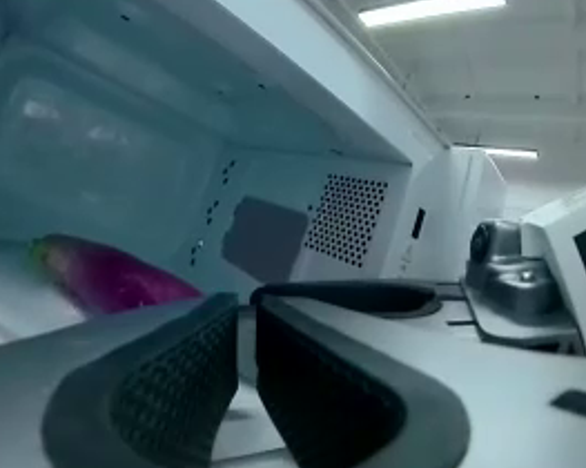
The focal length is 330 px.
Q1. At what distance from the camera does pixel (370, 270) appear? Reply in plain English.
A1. From the lens, pixel (370, 270) is about 0.24 meters away.

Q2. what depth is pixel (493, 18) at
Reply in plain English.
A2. The picture puts pixel (493, 18) at a depth of 2.85 meters.

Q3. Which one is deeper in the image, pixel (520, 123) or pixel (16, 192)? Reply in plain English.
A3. For pixel (16, 192) versus pixel (520, 123), the deeper object is pixel (520, 123).

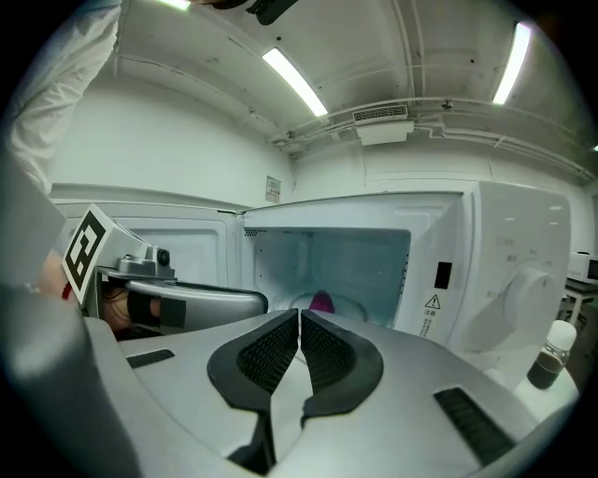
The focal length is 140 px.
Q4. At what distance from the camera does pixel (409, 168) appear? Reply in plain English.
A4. From the lens, pixel (409, 168) is about 1.99 meters away.

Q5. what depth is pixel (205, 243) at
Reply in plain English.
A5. The picture puts pixel (205, 243) at a depth of 0.24 meters.

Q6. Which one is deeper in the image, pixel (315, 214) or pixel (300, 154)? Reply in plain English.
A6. For pixel (300, 154) versus pixel (315, 214), the deeper object is pixel (300, 154).

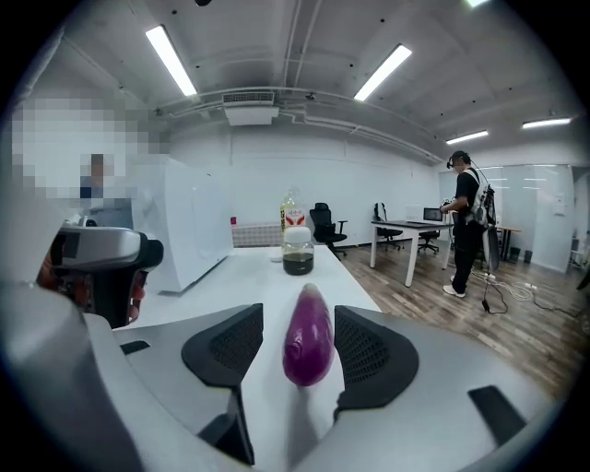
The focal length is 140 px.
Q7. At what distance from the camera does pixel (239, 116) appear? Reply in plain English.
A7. From the lens, pixel (239, 116) is about 1.94 meters away.

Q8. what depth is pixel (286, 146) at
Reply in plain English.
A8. The picture puts pixel (286, 146) at a depth of 2.61 meters.

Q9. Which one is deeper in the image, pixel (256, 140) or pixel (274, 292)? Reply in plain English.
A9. For pixel (274, 292) versus pixel (256, 140), the deeper object is pixel (256, 140).

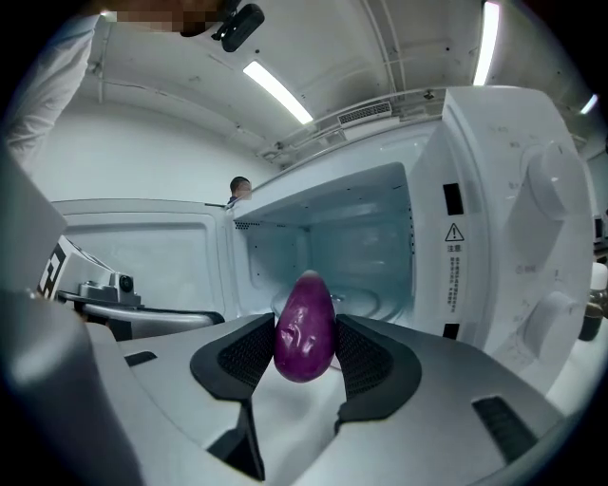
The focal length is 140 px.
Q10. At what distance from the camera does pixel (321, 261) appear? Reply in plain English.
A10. From the lens, pixel (321, 261) is about 0.46 meters away.

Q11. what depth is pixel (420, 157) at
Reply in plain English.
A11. The picture puts pixel (420, 157) at a depth of 0.08 meters.

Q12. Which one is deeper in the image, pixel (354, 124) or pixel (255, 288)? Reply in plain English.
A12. For pixel (255, 288) versus pixel (354, 124), the deeper object is pixel (354, 124).

